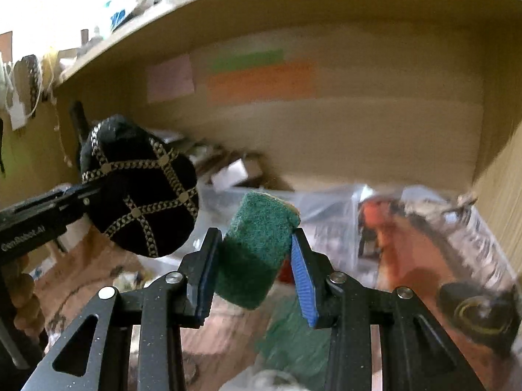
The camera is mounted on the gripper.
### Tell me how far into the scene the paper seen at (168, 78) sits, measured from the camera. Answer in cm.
approximately 43.0 centimetres

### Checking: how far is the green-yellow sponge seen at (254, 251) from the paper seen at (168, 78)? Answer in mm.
approximately 450 millimetres

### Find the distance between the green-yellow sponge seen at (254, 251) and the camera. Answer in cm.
approximately 10.8 centimetres

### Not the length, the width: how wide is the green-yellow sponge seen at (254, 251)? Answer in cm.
approximately 3.2 centimetres

